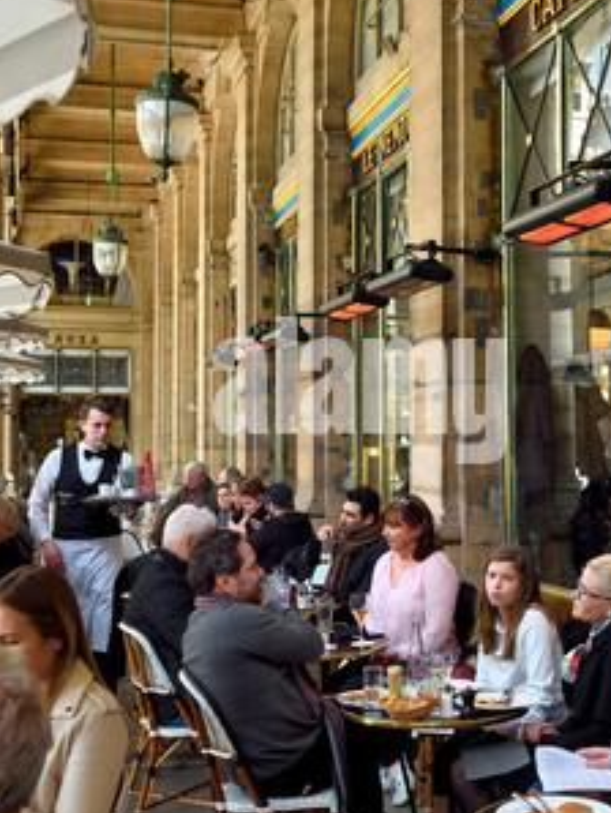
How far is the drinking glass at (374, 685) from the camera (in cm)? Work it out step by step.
Opposite edges: (374, 663), (374, 706)
Actual size ≈ 17.7 cm
Size in pixels = 706 − 663 = 43 px
Focal length ≈ 1090 px
Depth = focal length × actual size / size in pixels = 1090 × 17.7 / 43 = 448.7 cm
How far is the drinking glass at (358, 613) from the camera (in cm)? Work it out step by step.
Opposite edges: (359, 592), (359, 634)
Actual size ≈ 24.0 cm
Size in pixels = 634 − 592 = 42 px
Depth = focal length × actual size / size in pixels = 1090 × 24.0 / 42 = 622.9 cm
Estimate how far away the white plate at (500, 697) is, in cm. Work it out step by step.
Opposite edges: (474, 698), (531, 698)
Actual size ≈ 21.6 cm
Size in pixels = 531 − 474 = 57 px
Depth = focal length × actual size / size in pixels = 1090 × 21.6 / 57 = 413.1 cm
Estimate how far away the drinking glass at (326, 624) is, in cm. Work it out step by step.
Opposite edges: (325, 595), (326, 648)
Actual size ≈ 29.4 cm
Size in pixels = √((326 − 325)² + (648 − 595)²) = 53 px
Depth = focal length × actual size / size in pixels = 1090 × 29.4 / 53 = 604.6 cm
